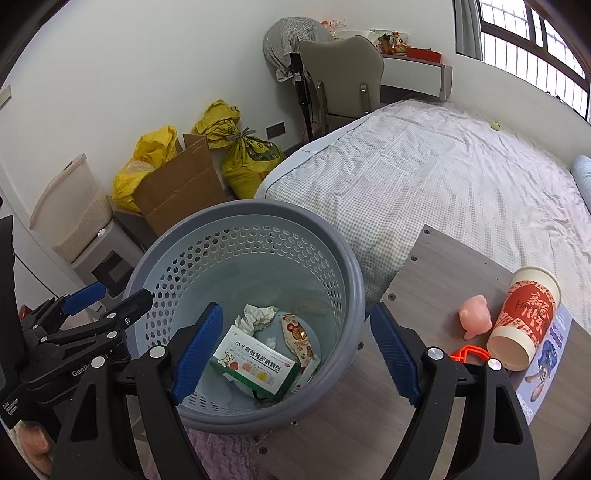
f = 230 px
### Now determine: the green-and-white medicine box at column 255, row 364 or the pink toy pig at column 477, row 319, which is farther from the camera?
green-and-white medicine box

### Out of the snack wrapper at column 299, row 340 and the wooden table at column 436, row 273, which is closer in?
wooden table

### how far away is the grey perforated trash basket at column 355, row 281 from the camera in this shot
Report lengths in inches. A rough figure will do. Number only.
8

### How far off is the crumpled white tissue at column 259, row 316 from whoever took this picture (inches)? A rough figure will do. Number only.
16

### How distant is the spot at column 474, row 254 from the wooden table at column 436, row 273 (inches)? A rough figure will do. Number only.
3

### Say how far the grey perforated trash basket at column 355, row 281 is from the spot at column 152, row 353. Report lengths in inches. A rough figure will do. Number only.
7

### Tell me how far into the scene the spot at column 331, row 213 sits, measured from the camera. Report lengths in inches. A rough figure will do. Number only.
17

